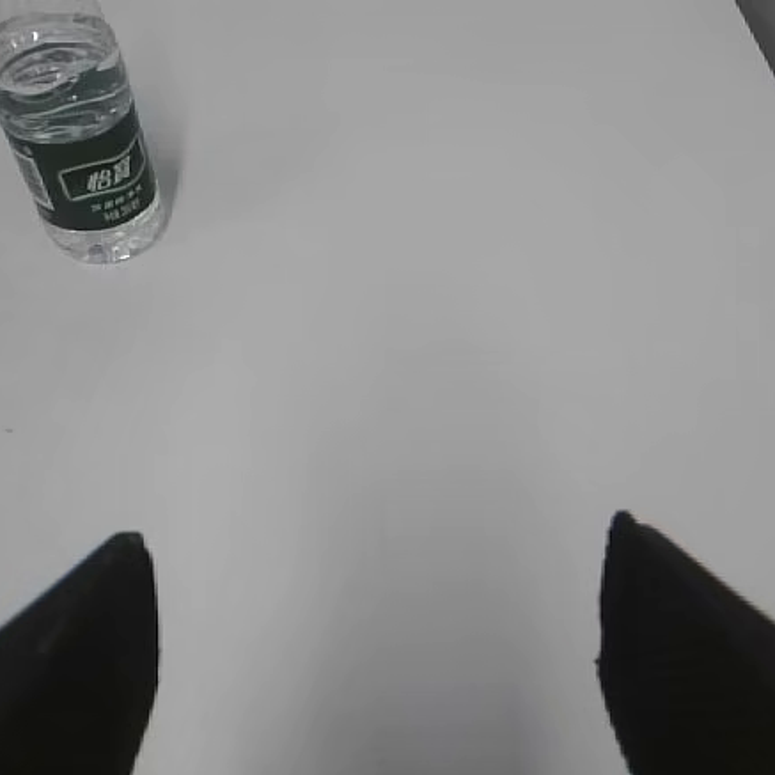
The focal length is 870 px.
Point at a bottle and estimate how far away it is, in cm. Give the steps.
Pixel: (75, 140)
Edge pixels: (9, 141), (136, 104)
Size in the image = √((136 − 9)² + (141 − 104)²) = 132 px
True size ≈ 5.8 cm
Depth = focal length × true size / size in the image = 870 × 5.8 / 132 = 38.2 cm
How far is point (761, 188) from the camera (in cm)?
49.7
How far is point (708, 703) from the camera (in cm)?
8.7
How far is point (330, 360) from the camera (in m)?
0.418
